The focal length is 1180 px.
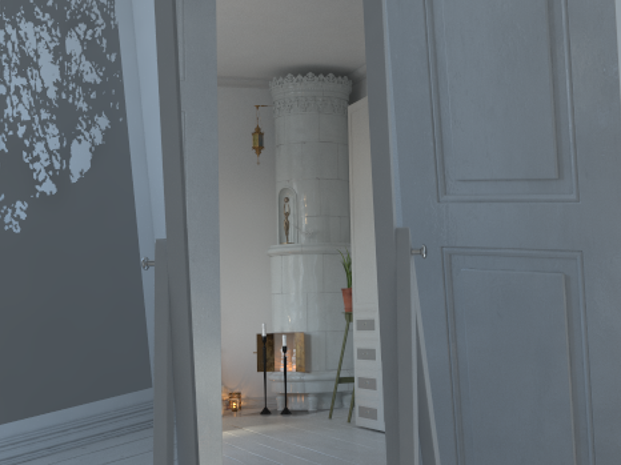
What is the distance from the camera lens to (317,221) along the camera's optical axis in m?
2.40

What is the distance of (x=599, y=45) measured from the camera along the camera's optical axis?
8.57ft

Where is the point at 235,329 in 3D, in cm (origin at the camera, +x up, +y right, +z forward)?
(-20, -15, 246)

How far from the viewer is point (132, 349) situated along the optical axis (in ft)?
12.8

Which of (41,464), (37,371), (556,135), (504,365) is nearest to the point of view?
(556,135)

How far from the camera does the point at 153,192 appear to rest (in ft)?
14.8

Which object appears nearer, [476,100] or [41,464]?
[476,100]

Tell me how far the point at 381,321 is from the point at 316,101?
463mm

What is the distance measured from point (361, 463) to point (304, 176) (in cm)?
59

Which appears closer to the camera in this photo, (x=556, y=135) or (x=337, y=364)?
(x=337, y=364)

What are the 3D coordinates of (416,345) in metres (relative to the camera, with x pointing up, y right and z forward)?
(-0.23, 0.22, 2.39)

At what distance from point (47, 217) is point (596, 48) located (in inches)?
73.1

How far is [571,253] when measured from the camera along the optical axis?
274 centimetres

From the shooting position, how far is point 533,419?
288 centimetres

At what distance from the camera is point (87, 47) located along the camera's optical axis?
12.4 feet

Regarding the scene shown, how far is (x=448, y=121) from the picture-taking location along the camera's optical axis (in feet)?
9.67

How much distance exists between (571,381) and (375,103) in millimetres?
911

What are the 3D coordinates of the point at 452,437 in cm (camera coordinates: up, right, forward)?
(-53, 37, 307)

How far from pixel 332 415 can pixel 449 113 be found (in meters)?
0.91

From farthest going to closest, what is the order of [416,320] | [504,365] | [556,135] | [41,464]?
[41,464]
[504,365]
[556,135]
[416,320]

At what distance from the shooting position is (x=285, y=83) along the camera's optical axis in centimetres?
241

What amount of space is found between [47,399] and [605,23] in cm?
211

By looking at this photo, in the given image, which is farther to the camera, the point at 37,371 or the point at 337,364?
the point at 37,371
